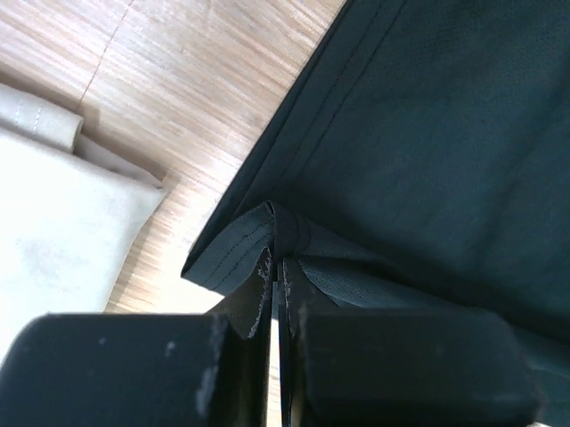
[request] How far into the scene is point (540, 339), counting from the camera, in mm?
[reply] The depth is 214 millimeters.
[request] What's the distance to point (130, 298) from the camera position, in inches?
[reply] Point (130, 298) sits about 8.8 inches away.
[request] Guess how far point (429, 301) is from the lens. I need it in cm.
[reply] Depth: 19.2 centimeters.
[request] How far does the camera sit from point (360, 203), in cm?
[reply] It's 17.0 centimeters away.
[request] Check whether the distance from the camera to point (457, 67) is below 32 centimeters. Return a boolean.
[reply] true
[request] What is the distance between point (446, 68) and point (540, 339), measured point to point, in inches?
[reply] Just about 7.2 inches.
